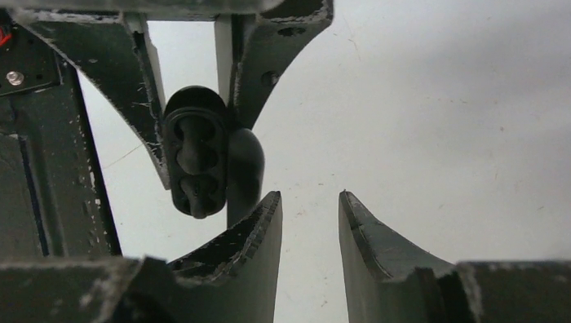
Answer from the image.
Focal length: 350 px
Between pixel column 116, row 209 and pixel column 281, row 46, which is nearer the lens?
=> pixel column 281, row 46
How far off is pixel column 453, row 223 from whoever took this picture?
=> 15.3 inches
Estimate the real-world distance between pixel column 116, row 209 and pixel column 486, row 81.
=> 17.8 inches
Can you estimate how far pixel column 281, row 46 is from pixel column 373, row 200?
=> 12.1 inches
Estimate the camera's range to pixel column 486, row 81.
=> 16.4 inches
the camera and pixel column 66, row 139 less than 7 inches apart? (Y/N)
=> N
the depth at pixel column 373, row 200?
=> 15.4 inches
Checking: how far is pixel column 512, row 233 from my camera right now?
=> 15.4 inches
